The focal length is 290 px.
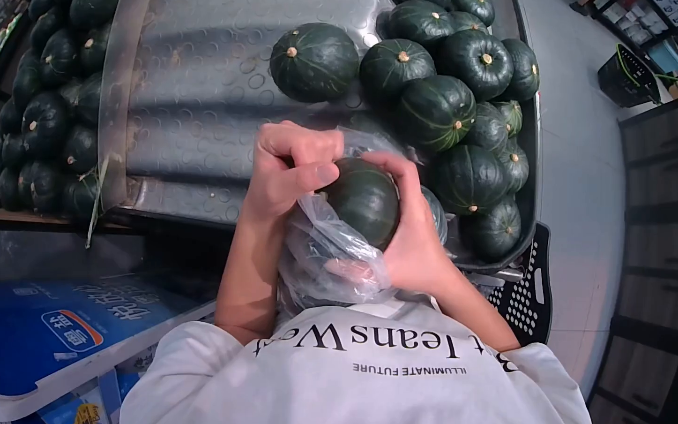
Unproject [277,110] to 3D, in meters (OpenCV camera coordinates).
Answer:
(-0.085, -0.140, 0.372)

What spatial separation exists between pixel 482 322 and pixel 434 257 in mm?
107

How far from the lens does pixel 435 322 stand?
0.261 meters

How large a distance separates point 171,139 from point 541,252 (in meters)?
1.118

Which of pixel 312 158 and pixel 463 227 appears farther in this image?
pixel 463 227

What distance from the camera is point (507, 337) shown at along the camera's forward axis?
28.3cm

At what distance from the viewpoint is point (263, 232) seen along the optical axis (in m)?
0.274

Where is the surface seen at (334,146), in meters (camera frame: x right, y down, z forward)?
(-0.004, -0.055, 0.238)

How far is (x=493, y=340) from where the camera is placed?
10.49 inches

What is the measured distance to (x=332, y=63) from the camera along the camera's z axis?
0.273 m

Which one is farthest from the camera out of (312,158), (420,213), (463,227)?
(463,227)

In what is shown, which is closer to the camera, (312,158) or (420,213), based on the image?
(312,158)

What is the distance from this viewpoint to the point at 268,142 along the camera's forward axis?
20.9 cm

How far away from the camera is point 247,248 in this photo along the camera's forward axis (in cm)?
28.1

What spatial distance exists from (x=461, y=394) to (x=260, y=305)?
0.770ft

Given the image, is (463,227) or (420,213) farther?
(463,227)

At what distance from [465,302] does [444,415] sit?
0.410 feet

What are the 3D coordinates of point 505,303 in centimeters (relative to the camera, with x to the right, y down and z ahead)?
(65.1, 34.2, 95.4)

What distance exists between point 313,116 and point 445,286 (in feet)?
0.886

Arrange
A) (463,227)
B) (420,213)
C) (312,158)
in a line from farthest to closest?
(463,227) → (420,213) → (312,158)

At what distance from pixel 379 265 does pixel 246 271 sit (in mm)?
152

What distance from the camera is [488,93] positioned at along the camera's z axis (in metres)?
0.296

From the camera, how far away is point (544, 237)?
2.746 feet
